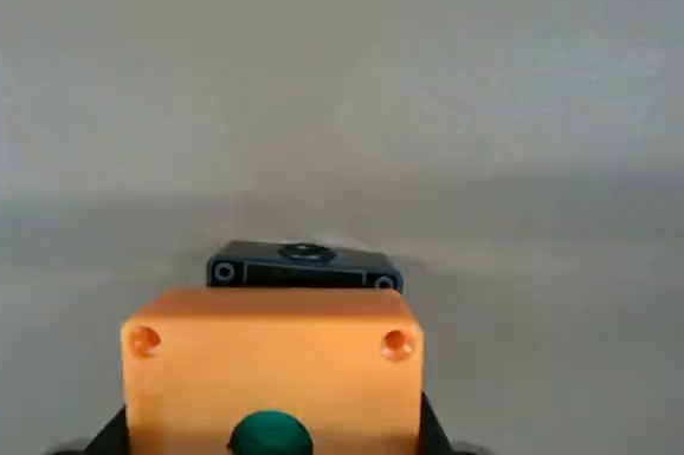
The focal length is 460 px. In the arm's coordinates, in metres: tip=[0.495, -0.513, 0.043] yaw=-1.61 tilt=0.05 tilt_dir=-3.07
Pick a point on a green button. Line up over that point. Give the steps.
Green button: pixel (270, 444)
Spot straight below the gripper: (283, 402)
Error right in the image ≈ 0.000 m
Error up in the image ≈ 0.008 m (measured in the arm's xy plane; from this camera angle, the point appears below the landing spot)
Image right, in the arm's axes = (cos(yaw), sin(yaw)) = (cos(-1.61), sin(-1.61)) = (-0.039, -0.999)
Image up, in the arm's axes = (-sin(yaw), cos(yaw)) = (0.999, -0.039)
Move = error right * image right + error up * image up = 0.000 * (-0.039, -0.999) + 0.008 * (0.999, -0.039) = (0.008, 0.000) m
Goal = tip + move = (0.495, -0.513) + (0.008, 0.000) = (0.503, -0.513) m
Length of the move = sqrt(0.008^2 + 0.000^2) = 0.008 m
Lined up to begin with (within 0.02 m)? 0.008 < 0.02, so yes
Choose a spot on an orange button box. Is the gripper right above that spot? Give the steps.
Orange button box: pixel (272, 370)
Spot straight below the gripper: (283, 402)
Error right in the image ≈ 0.001 m
Error up in the image ≈ 0.028 m
Image right, in the arm's axes = (cos(yaw), sin(yaw)) = (cos(-1.61), sin(-1.61)) = (-0.039, -0.999)
Image up, in the arm's axes = (-sin(yaw), cos(yaw)) = (0.999, -0.039)
Move = error right * image right + error up * image up = 0.001 * (-0.039, -0.999) + 0.028 * (0.999, -0.039) = (0.028, -0.002) m
Goal = tip + move = (0.495, -0.513) + (0.028, -0.002) = (0.523, -0.515) m
Length of the move = sqrt(0.028^2 + (-0.002)^2) = 0.028 m
Lined up (within 0.02 m)? 0.028 >= 0.02, so no
